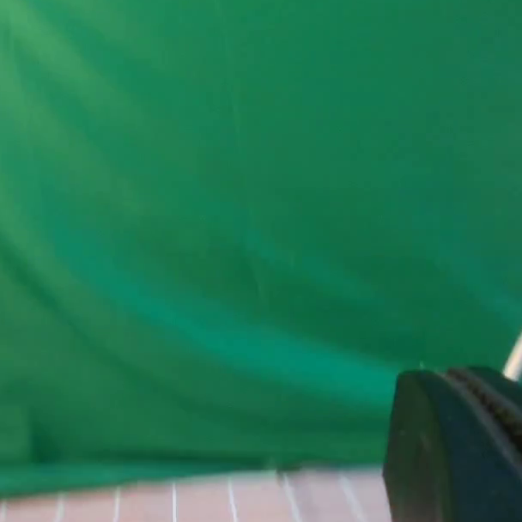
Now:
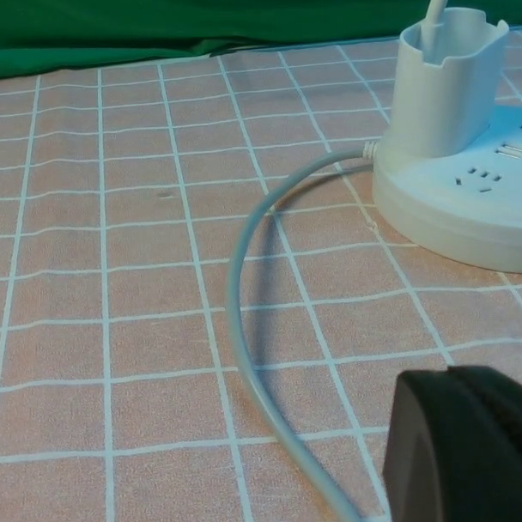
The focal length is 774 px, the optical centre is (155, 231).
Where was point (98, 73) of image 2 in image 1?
[173, 491]
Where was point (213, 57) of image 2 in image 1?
[280, 476]
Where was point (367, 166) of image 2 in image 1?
out of view
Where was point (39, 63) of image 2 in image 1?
[119, 477]
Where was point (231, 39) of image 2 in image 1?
[295, 455]
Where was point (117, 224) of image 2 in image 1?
out of view
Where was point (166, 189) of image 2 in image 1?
out of view
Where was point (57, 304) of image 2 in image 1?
out of view
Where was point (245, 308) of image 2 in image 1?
out of view
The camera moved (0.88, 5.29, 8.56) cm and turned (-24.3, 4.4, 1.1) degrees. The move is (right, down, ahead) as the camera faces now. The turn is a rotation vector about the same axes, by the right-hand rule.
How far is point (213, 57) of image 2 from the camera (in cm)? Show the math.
Match in image 1: (280, 476)
Lens distortion: small
With the camera's turn undone = (280, 476) rotated by (24.3, -4.4, -1.1) degrees = (216, 137)
Parallax in y = 137 - 57 = 80 px
Pixels from centre = 137 - 231 = -94 px
Depth = (focal length * move down - pixels from centre * move ahead) / parallax = (774 * 5.29 - (-94) * 8.56) / 80 = (4094.46 - (-804.64)) / 80 = 4899.1 / 80 = 61.2 cm
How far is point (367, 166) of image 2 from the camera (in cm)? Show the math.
Match in image 1: out of view, so can't triangulate
Depth by eye: about 46.1 cm
